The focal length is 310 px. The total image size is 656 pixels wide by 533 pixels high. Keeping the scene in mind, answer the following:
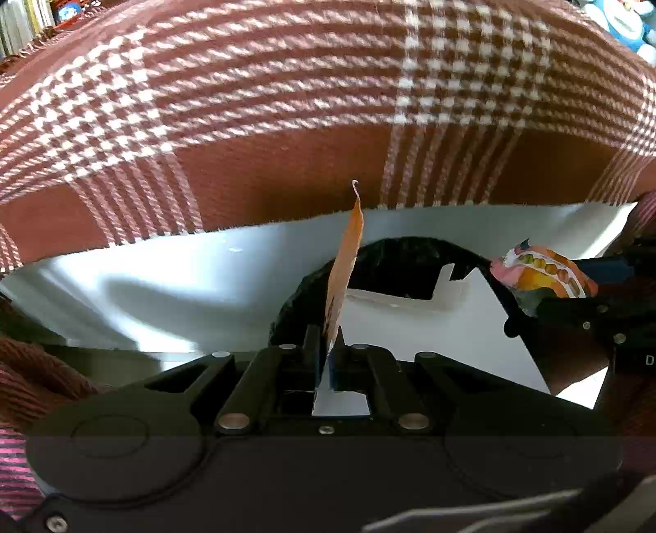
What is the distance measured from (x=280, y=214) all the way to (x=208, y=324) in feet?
1.15

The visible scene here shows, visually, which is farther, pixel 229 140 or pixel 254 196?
pixel 254 196

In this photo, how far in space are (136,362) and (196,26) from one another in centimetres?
77.3

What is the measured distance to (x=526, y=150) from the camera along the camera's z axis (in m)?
0.16

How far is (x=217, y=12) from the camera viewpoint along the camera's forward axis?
97mm

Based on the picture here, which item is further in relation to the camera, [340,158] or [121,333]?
[121,333]

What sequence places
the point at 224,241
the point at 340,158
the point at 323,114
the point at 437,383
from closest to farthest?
the point at 437,383, the point at 323,114, the point at 340,158, the point at 224,241

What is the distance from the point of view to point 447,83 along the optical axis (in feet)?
0.42

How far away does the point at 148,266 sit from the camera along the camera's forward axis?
332 mm

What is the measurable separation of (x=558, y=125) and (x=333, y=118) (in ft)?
0.49

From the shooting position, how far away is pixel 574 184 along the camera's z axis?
18.7cm

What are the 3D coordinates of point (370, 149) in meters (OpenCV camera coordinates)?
(0.025, -0.063, 0.168)

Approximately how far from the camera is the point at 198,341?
553 millimetres

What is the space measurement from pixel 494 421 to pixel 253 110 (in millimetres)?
157

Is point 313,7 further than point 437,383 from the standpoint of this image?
Yes

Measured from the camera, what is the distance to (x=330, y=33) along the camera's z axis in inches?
4.27

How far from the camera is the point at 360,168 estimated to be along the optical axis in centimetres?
18.0

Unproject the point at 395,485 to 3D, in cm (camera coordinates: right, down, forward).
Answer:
(1.2, 3.8, 4.0)

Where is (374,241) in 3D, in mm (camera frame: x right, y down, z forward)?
(51, -19, 323)

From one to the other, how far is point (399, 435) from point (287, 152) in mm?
149

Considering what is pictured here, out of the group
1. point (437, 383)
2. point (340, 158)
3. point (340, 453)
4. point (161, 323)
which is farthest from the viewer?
point (161, 323)

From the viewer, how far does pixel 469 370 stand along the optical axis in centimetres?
8.3

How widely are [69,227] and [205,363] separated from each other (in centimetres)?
19.5
